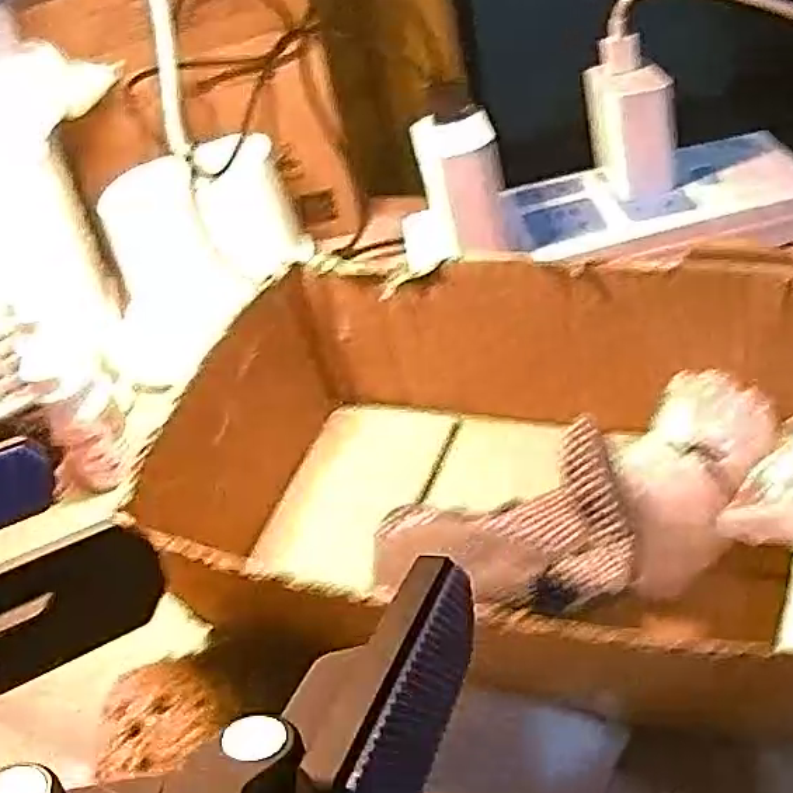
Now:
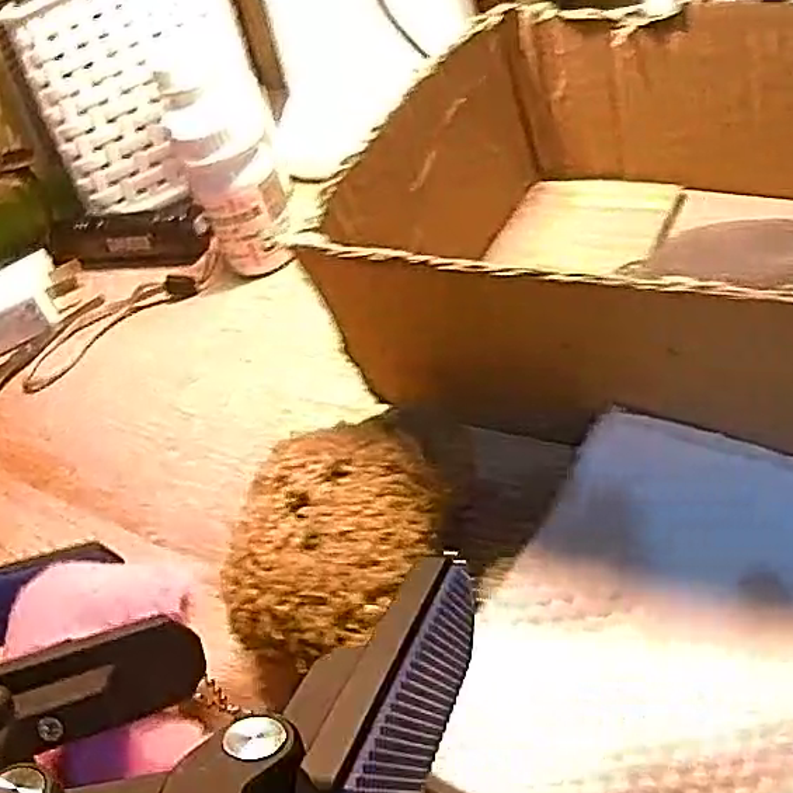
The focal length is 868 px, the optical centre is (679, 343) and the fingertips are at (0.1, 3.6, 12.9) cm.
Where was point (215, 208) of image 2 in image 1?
[63, 435]
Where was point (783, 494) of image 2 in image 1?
[509, 726]
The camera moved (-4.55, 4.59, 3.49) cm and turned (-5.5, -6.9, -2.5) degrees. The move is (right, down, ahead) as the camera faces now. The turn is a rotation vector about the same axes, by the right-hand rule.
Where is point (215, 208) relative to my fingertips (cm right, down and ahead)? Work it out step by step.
Same point in image 1: (63, 435)
Lens distortion: too large to triangulate
Depth ≈ 27.0 cm
Right of the camera ≈ -16.3 cm
Down from the camera ≈ -4.7 cm
Offset = (right, down, depth) - fingertips = (-16.3, -4.7, 27.0) - (0.1, 3.6, 12.9) = (-16.4, -8.3, 14.1) cm
Between the fingers? no
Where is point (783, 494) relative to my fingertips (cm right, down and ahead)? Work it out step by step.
Same point in image 1: (509, 726)
Lens distortion: too large to triangulate
Depth ≈ 18.5 cm
Right of the camera = (x - centre x) * depth / focal length = (783 - 679) * 18.5 / 868 = 2.2 cm
Down from the camera = (y - centre y) * depth / focal length = (494 - 343) * 18.5 / 868 = 3.2 cm
Offset = (right, down, depth) - fingertips = (2.2, 3.2, 18.5) - (0.1, 3.6, 12.9) = (2.1, -0.4, 5.6) cm
Between the fingers? no
